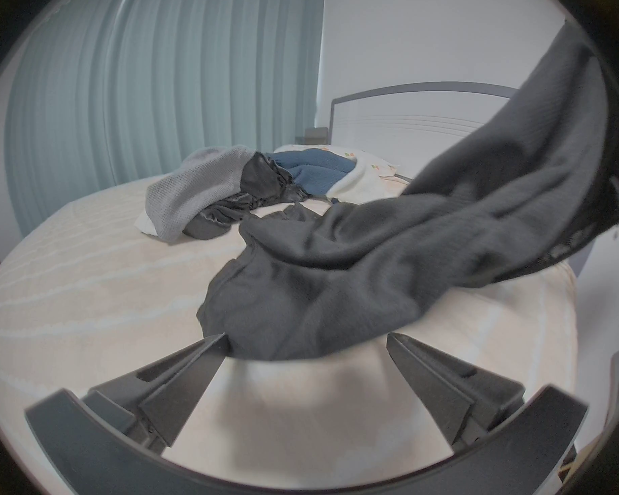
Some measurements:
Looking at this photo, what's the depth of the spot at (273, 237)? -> Depth: 17.0 cm.
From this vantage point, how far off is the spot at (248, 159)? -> 27.7 cm, roughly.
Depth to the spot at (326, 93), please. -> It's 110.0 cm away.
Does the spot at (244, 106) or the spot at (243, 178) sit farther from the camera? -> The spot at (244, 106).
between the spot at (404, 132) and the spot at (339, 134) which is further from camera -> I'd go with the spot at (339, 134).
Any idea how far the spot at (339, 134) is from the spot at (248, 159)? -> Roughly 102.0 cm.
